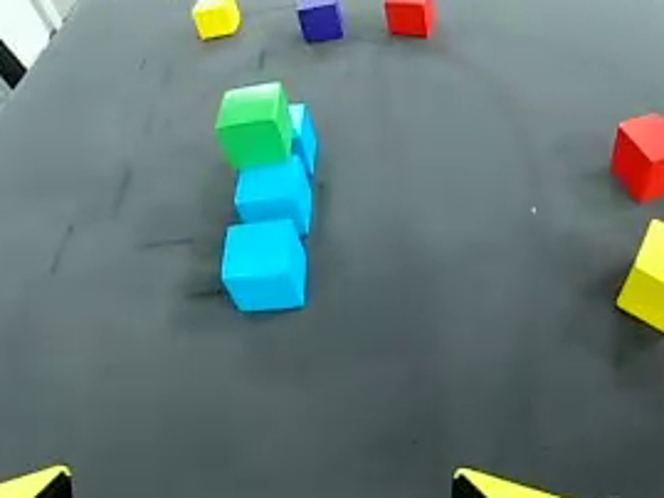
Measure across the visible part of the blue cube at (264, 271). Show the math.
Actual span: about 3.9 cm
Opposite edges: (264, 223), (264, 309)
Span in the image = 309 - 223 = 86 px
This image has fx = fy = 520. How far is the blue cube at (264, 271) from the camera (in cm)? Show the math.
Depth = focal length * actual span / span in the image = 520 * 3.9 / 86 = 23.6 cm
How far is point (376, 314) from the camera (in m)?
0.223
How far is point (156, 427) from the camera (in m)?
0.224
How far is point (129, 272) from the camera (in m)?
0.284
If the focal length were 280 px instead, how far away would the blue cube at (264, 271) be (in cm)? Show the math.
Depth = focal length * actual span / span in the image = 280 * 3.9 / 86 = 12.7 cm
